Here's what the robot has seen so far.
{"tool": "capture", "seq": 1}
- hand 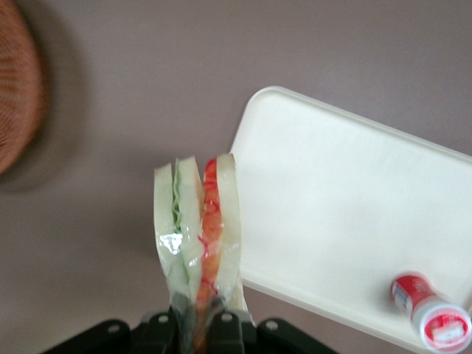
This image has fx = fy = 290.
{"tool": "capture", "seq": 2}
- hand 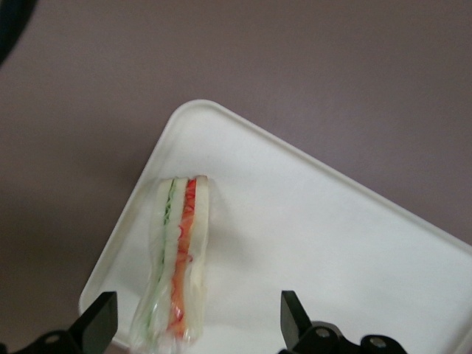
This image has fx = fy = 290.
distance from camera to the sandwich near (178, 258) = 9.0 inches
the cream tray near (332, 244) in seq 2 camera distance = 11.5 inches
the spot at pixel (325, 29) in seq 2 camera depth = 10.7 inches
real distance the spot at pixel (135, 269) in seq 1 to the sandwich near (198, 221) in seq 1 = 13.2 inches
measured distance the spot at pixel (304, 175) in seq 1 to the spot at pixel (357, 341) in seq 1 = 10.1 inches
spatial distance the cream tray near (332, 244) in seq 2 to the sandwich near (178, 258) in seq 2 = 6.2 inches
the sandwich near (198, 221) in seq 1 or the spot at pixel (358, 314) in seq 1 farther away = the spot at pixel (358, 314) in seq 1
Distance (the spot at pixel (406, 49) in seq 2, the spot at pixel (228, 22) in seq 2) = 6.8 inches
